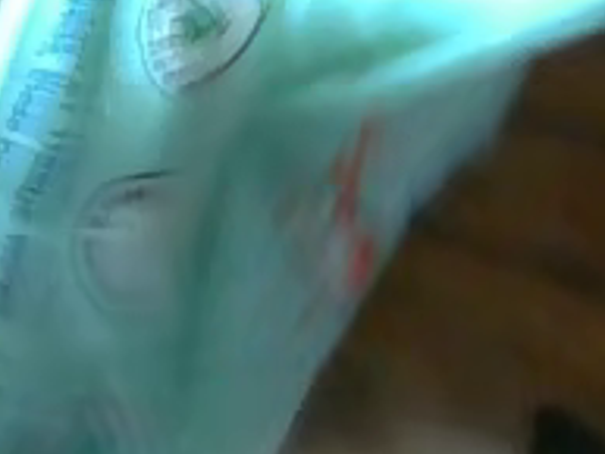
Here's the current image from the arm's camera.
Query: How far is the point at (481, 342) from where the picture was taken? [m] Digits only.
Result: 0.119
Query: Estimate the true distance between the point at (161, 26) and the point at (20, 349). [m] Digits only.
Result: 0.033
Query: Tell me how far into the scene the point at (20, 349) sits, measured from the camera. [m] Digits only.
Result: 0.093
